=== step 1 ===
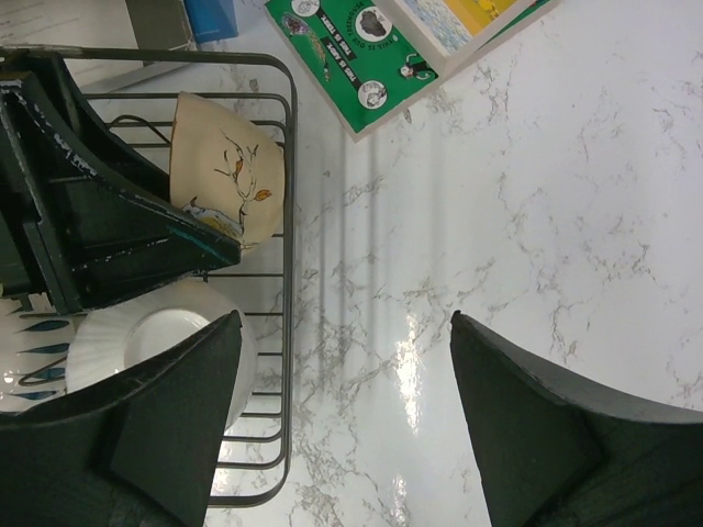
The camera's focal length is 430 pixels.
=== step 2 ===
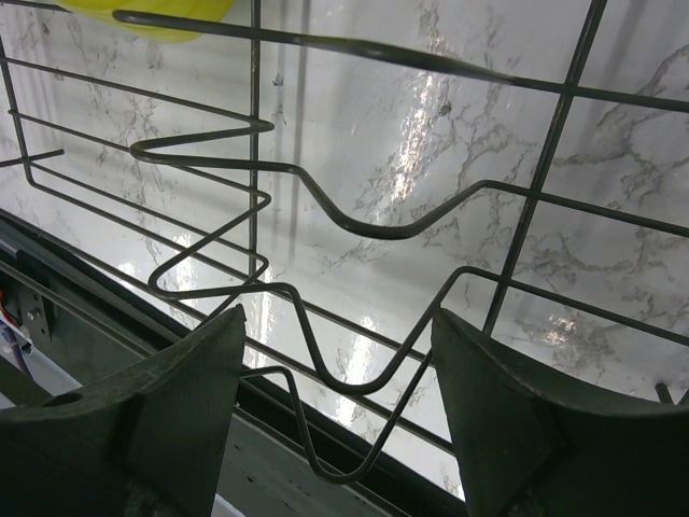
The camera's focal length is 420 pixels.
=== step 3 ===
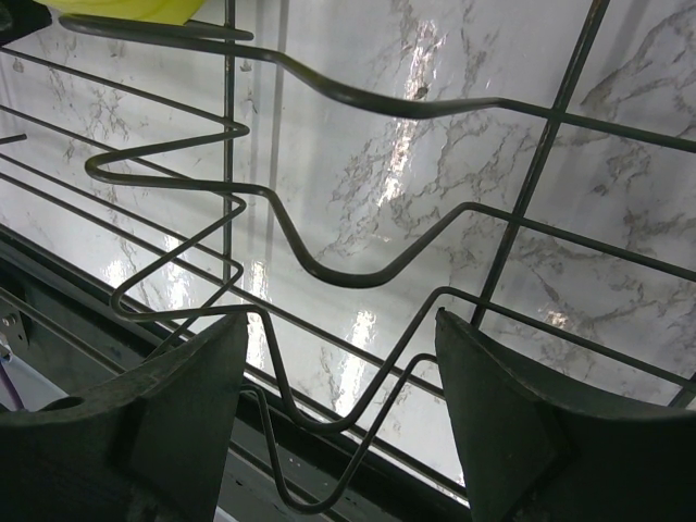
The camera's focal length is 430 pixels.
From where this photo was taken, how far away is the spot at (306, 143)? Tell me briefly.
Somewhere near 6.8 inches.
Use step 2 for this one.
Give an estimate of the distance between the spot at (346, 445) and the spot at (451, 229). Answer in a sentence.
That's roughly 6.1 inches.
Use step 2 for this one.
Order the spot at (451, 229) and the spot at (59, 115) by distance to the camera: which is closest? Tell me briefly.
Should be the spot at (451, 229).
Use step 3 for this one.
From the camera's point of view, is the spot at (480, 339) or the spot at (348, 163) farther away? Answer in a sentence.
The spot at (348, 163) lies farther out.
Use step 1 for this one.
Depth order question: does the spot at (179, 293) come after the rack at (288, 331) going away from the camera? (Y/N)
N.
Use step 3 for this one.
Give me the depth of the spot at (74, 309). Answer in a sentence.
It's about 13.2 inches away.
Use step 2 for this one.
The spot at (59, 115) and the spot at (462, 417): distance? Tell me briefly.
Around 12.0 inches.
